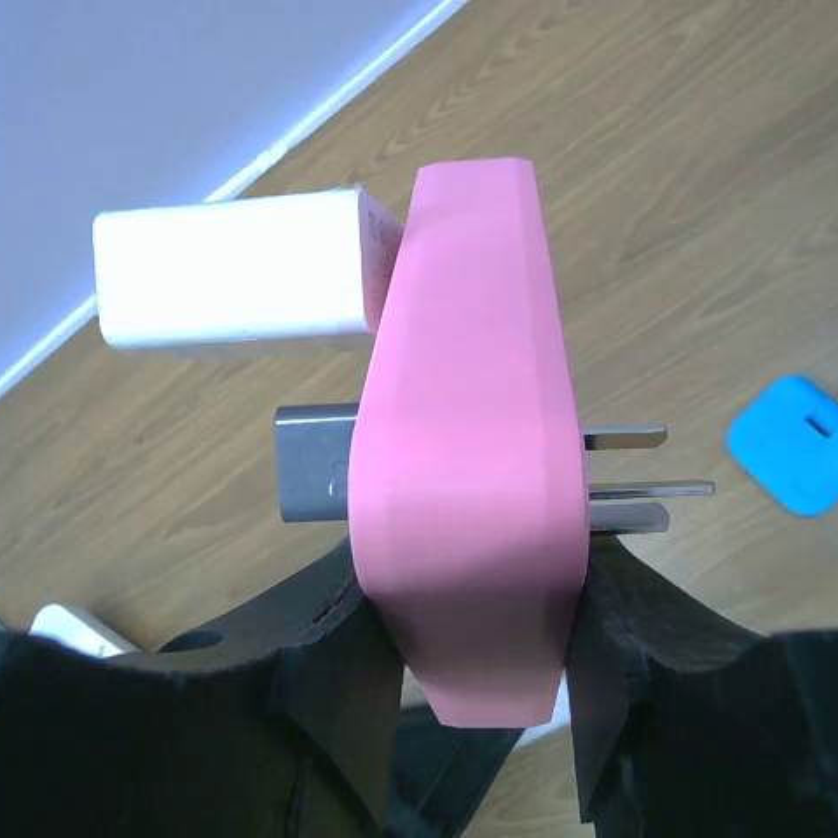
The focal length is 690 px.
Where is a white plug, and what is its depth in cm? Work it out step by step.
Position in the image: (203, 280)
Endpoints: (96, 283), (394, 265)
Size in the image = sqrt((394 - 96)**2 + (283 - 265)**2) = 299 px
Physical size ~ 5.9 cm
Distance from the camera = focal length * physical size / size in the image = 690 * 5.9 / 299 = 13.6 cm
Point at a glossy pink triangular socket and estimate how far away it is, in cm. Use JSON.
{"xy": [467, 461], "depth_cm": 9.5}
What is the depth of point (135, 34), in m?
0.452
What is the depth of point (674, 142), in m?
0.425
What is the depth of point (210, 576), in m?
0.540
